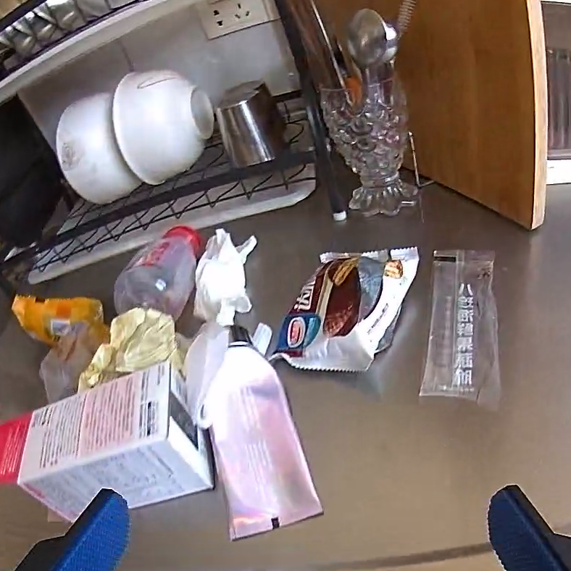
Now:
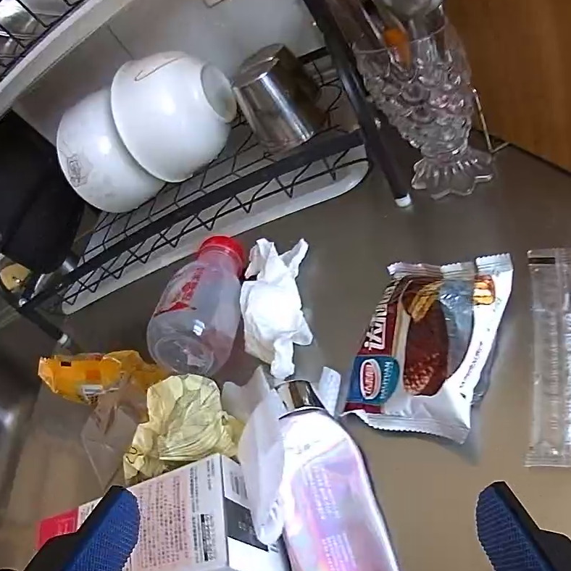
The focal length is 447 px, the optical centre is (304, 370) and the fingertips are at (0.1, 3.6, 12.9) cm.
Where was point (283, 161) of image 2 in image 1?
[250, 168]
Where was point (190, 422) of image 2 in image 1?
[147, 341]
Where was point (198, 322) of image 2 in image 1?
[160, 279]
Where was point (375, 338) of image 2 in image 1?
[304, 301]
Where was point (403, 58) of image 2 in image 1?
[356, 98]
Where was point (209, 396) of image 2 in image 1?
[165, 323]
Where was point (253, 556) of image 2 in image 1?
[187, 445]
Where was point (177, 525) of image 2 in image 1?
[125, 412]
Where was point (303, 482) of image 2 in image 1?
[234, 401]
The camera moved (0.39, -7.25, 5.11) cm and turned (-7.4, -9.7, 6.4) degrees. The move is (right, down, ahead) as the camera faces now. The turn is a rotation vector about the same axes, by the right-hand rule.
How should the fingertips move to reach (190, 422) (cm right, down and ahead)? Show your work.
Match in image 1: (147, 341)
Lens distortion: small
Without the rotation = (147, 341) rotated by (7.4, 9.7, -6.4) degrees = (221, 298)
Parallax in y = 298 - 422 = -124 px
Pixels from centre = 298 - 370 = -72 px
Depth = (focal length * move down - pixels from centre * move ahead) / parallax = (447 * (-7.25) - (-72) * 5.11) / (-124) = (-3240.75 - (-367.92)) / (-124) = -2872.83 / (-124) = 23.2 cm
Right of the camera ≈ -6.0 cm
Down from the camera ≈ 2.8 cm
From the fingertips = (right, down, depth) - fingertips = (-6.0, 2.8, 23.2) - (0.1, 3.6, 12.9) = (-6.1, -0.8, 10.3) cm
Between the fingers? no
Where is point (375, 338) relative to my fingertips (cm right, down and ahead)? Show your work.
Match in image 1: (304, 301)
Lens distortion: small
Without the rotation = (304, 301) rotated by (7.4, 9.7, -6.4) degrees = (370, 235)
Parallax in y = 235 - 338 = -103 px
Pixels from centre = 235 - 370 = -135 px
Depth = (focal length * move down - pixels from centre * move ahead) / parallax = (447 * (-7.25) - (-135) * 5.11) / (-103) = (-3240.75 - (-689.85)) / (-103) = -2550.9 / (-103) = 24.8 cm
Right of the camera = (x - centre x) * depth / focal length = (375 - 304) * 24.8 / 447 = 3.9 cm
Down from the camera = (y - centre y) * depth / focal length = (338 - 370) * 24.8 / 447 = -1.8 cm
From the fingertips = (right, down, depth) - fingertips = (3.9, -1.8, 24.8) - (0.1, 3.6, 12.9) = (3.8, -5.4, 11.9) cm
Between the fingers? no
